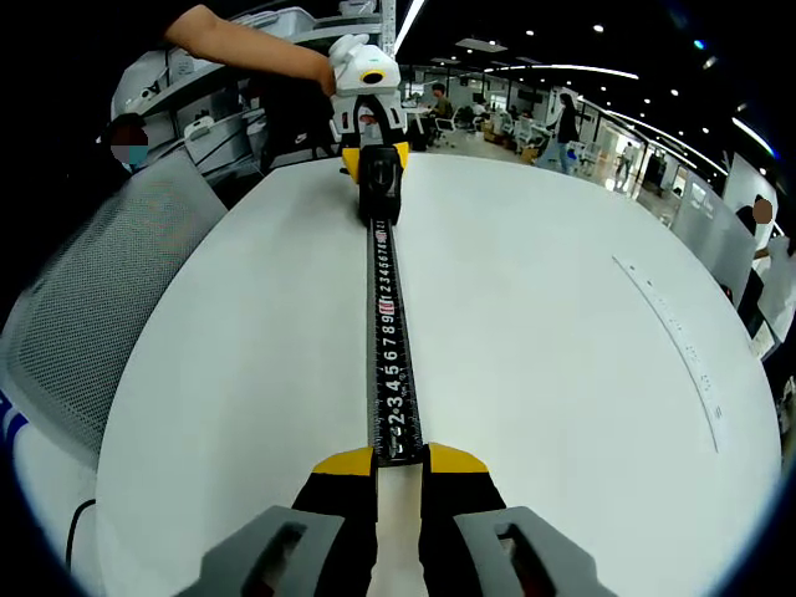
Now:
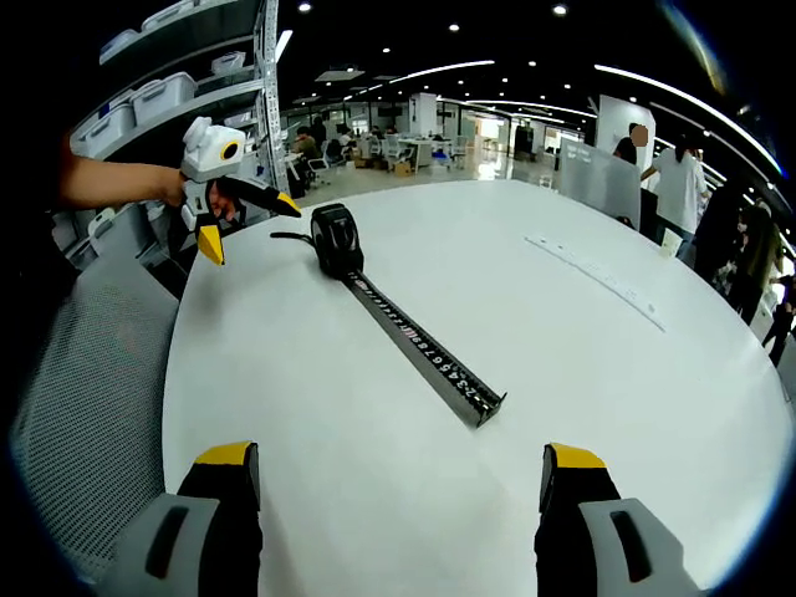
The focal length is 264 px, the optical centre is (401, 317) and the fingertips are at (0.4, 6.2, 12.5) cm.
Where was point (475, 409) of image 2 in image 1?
[382, 444]
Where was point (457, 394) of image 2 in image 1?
[378, 411]
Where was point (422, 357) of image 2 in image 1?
[375, 343]
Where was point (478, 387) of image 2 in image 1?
[409, 417]
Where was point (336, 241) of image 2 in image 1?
[371, 182]
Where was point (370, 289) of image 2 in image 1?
[386, 243]
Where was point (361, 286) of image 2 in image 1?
[378, 238]
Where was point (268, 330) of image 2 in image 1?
[273, 258]
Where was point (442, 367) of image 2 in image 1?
[388, 367]
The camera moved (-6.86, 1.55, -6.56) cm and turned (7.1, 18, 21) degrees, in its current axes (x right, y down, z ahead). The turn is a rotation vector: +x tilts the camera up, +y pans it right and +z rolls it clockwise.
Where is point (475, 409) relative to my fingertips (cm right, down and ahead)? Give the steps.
Match in image 1: (382, 444)
Lens distortion: small
With the camera's turn undone = (382, 444) rotated by (-7.1, -18, -21) degrees = (352, 508)
Shift in x = 352 - 475 = -123 px
Pixels from centre = 352 - 401 = -49 px
Depth = (focal length · move right - pixels from centre · move ahead) / shift = (264 · (-6.86) - (-49) · (-6.56)) / (-123) = (-1811.04 - 321.44) / (-123) = -2132.48 / (-123) = 17.3 cm
Right of the camera ≈ 5.2 cm
Down from the camera ≈ 6.6 cm
Offset = (right, down, depth) - fingertips = (5.2, 6.6, 17.3) - (0.4, 6.2, 12.5) = (4.8, 0.4, 4.8) cm
Between the fingers? no
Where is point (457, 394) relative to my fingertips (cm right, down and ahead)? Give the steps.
Match in image 1: (378, 411)
Lens distortion: small
With the camera's turn undone = (378, 411) rotated by (-7.1, -18, -21) degrees = (335, 475)
Shift in x = 335 - 457 = -122 px
Pixels from centre = 335 - 401 = -66 px
Depth = (focal length · move right - pixels from centre · move ahead) / shift = (264 · (-6.86) - (-66) · (-6.56)) / (-122) = (-1811.04 - 432.96) / (-122) = -2244 / (-122) = 18.4 cm
Right of the camera ≈ 4.1 cm
Down from the camera ≈ 5.7 cm
Offset = (right, down, depth) - fingertips = (4.1, 5.7, 18.4) - (0.4, 6.2, 12.5) = (3.7, -0.5, 5.9) cm
Between the fingers? no
